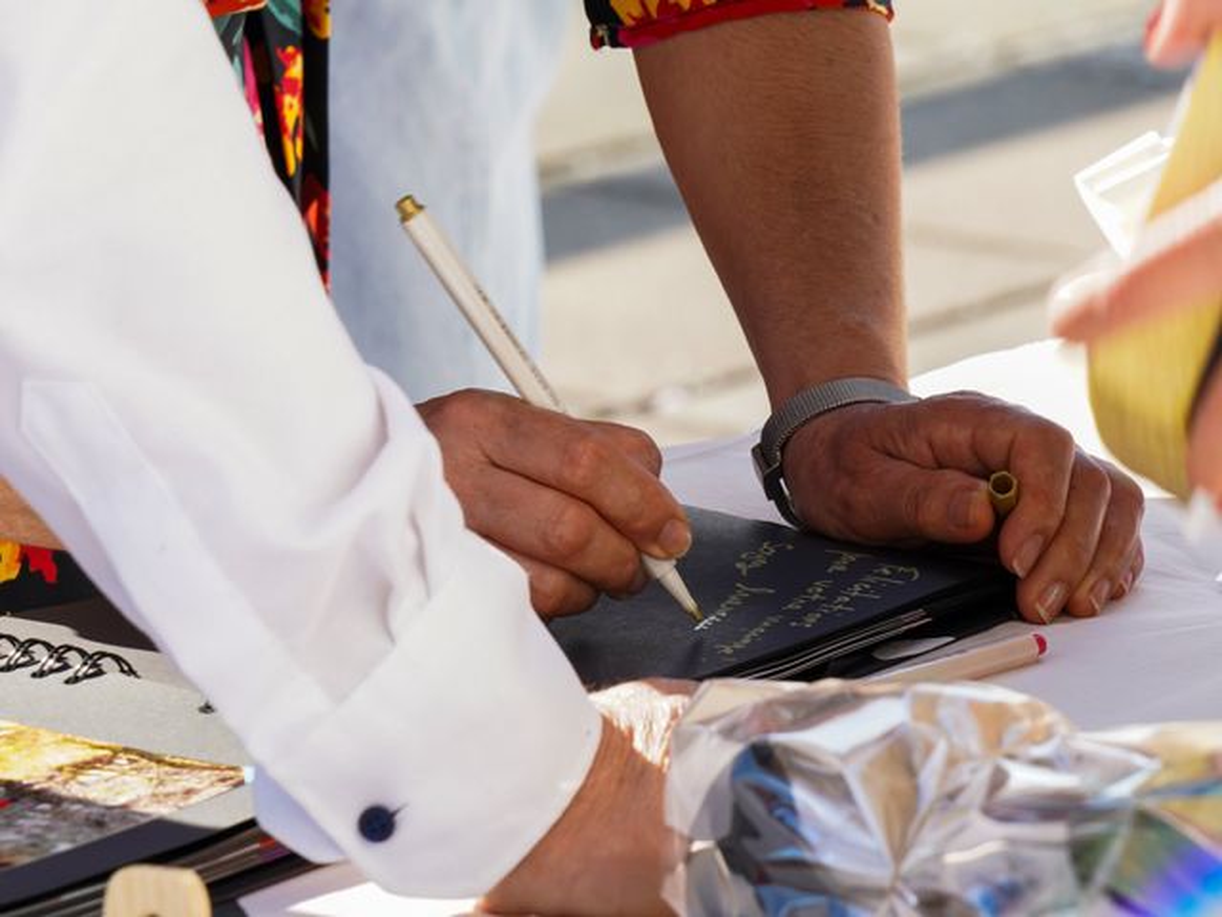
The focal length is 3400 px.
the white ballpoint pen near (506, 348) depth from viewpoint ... 95.1 centimeters
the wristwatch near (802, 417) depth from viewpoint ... 104.7 centimeters
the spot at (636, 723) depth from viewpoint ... 79.9 centimeters
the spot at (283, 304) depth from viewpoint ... 77.1 centimeters
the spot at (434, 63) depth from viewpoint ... 143.1 centimeters
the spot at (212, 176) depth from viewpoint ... 77.0 centimeters
